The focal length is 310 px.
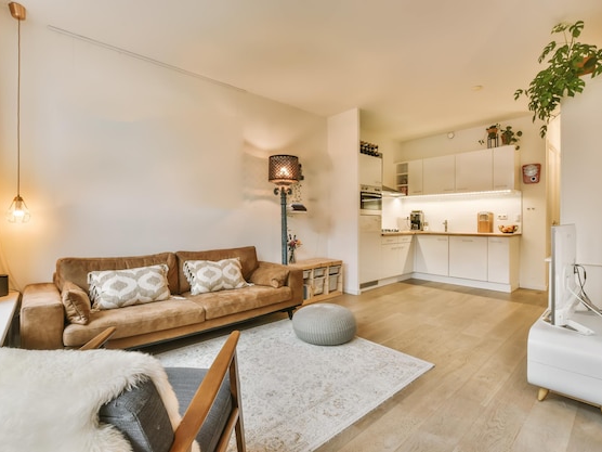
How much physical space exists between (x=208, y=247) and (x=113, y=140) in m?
1.50

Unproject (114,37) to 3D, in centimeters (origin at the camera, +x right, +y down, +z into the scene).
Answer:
(-176, -177, 287)

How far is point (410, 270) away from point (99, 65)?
5.62 m

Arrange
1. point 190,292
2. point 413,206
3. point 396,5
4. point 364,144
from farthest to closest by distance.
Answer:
point 413,206 > point 364,144 > point 190,292 > point 396,5

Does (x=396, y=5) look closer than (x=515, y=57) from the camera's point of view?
Yes

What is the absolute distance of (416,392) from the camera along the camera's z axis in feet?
6.70

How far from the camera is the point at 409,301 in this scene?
4277 millimetres

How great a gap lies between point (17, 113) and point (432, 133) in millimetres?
6146

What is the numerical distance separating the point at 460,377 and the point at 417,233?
154 inches

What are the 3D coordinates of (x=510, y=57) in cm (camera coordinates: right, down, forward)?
(220, -176, 324)

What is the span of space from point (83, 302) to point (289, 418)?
1674mm

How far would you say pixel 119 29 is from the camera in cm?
276

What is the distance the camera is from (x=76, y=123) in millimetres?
2861

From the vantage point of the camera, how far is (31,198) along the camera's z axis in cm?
265

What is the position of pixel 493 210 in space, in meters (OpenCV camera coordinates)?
(3.39, -0.27, 5.45)

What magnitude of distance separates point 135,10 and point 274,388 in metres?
3.13

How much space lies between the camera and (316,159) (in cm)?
492

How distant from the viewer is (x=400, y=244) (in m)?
5.63

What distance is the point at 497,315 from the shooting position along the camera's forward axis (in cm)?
363

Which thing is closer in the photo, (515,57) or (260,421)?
(260,421)

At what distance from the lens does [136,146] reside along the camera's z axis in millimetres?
3194

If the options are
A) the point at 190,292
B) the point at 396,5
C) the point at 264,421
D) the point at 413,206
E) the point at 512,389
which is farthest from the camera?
the point at 413,206

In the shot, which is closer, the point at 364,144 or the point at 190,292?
the point at 190,292
